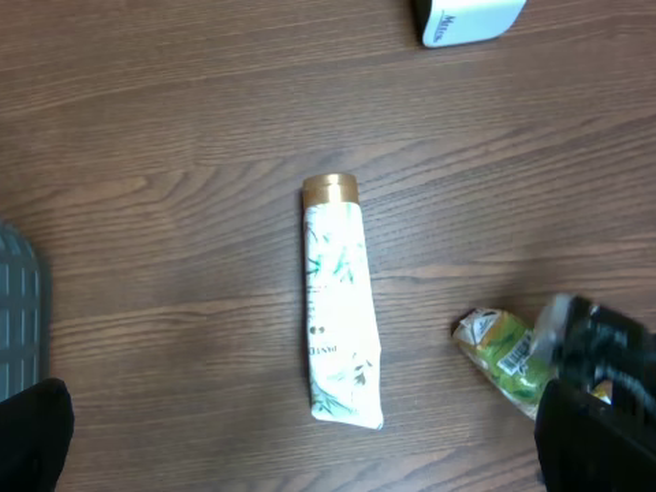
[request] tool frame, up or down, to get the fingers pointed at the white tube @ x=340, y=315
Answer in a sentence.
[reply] For pointing at the white tube @ x=340, y=315, the required vertical shift in the gripper's frame is down.
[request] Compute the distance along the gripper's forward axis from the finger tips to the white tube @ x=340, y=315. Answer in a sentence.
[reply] Along the gripper's pointing direction, the white tube @ x=340, y=315 lies ahead of the fingertips by 225 mm.
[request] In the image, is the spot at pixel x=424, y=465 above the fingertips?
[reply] No.
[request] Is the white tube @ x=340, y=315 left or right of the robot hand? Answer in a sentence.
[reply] In the photo, the white tube @ x=340, y=315 is found to the right of the gripper.
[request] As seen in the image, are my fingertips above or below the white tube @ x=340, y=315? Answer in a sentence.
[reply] In the image, the fingertips are below the white tube @ x=340, y=315.
